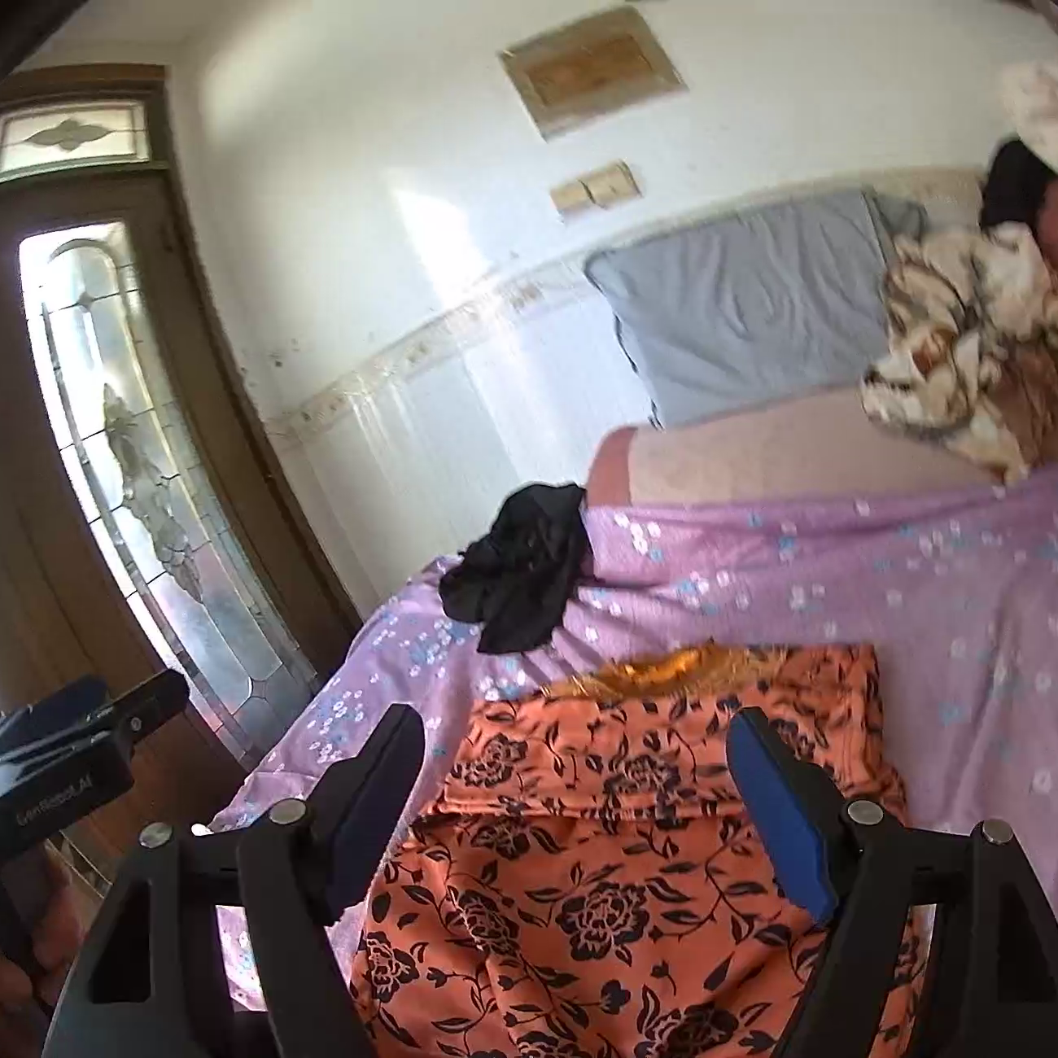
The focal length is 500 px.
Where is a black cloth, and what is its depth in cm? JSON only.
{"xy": [512, 582], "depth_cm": 79.8}
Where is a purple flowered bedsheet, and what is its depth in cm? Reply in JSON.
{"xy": [991, 640], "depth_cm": 37.8}
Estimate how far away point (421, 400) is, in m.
1.110
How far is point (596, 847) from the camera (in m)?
0.376
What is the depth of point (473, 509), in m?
1.220
